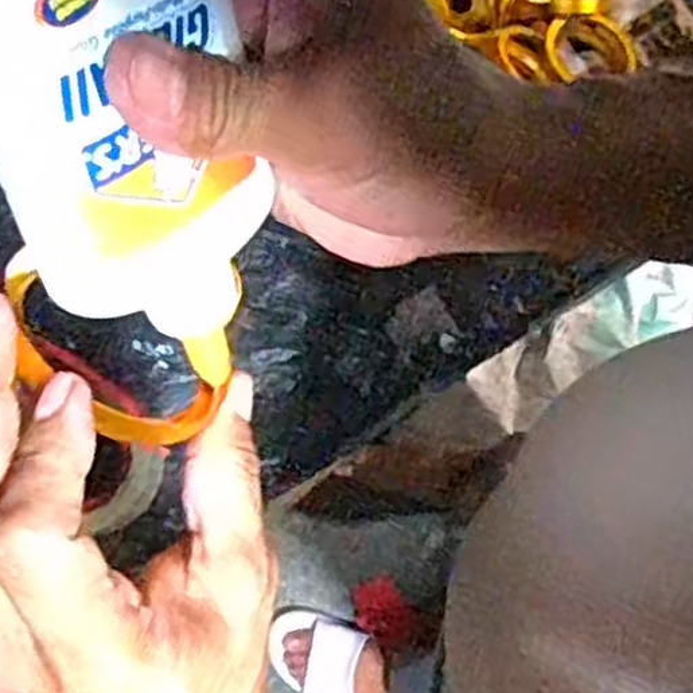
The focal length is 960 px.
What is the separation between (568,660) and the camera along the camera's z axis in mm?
277

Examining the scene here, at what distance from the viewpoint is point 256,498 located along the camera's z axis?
0.948 ft

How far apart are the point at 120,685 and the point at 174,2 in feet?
0.551

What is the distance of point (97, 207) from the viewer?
0.232 m

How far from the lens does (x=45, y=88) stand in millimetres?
214

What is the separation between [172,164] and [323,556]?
1134mm

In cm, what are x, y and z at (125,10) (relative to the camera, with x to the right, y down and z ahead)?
(-5.0, -7.6, 21.9)

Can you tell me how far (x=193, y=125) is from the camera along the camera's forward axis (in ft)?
0.749

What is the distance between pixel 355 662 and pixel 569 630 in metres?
1.037

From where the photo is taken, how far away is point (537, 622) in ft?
0.980

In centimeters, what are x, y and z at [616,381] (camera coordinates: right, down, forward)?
(8.8, 1.2, 31.1)

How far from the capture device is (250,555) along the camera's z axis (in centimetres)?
28.3

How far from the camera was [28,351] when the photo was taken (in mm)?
256

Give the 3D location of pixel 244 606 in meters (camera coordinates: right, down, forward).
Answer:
(-0.029, 0.075, 0.277)

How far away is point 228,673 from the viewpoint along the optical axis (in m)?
0.271
